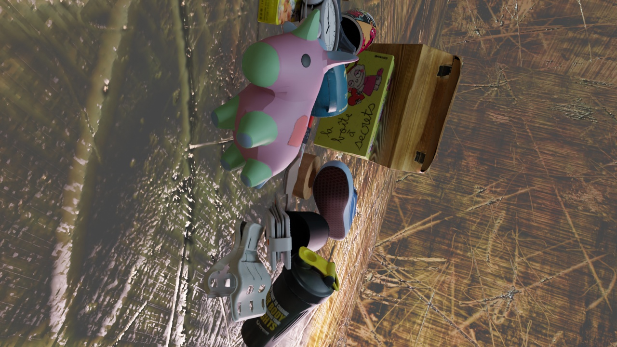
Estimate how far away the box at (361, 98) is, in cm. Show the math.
Opposite edges: (369, 51), (340, 152)
Physical size ≈ 22.6 cm
Apparent size = √((369 - 340)² + (152 - 51)²) = 105 px
Focal length ≈ 440 px
Distance = focal length · physical size / apparent size = 440 · 22.6 / 105 = 94.7 cm
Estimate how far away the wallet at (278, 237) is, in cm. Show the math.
Opposite edges: (276, 194), (273, 271)
Physical size ≈ 12.8 cm
Apparent size = √((276 - 273)² + (271 - 194)²) = 77 px
Distance = focal length · physical size / apparent size = 440 · 12.8 / 77 = 73.1 cm
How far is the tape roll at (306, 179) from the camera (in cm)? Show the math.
Opposite edges: (313, 154), (300, 198)
Physical size ≈ 9.4 cm
Apparent size = √((313 - 300)² + (198 - 154)²) = 46 px
Distance = focal length · physical size / apparent size = 440 · 9.4 / 46 = 89.9 cm
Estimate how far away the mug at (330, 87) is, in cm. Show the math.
Opposite edges: (330, 68), (330, 117)
Physical size ≈ 8.2 cm
Apparent size = 117 - 68 = 49 px
Distance = focal length · physical size / apparent size = 440 · 8.2 / 49 = 73.6 cm
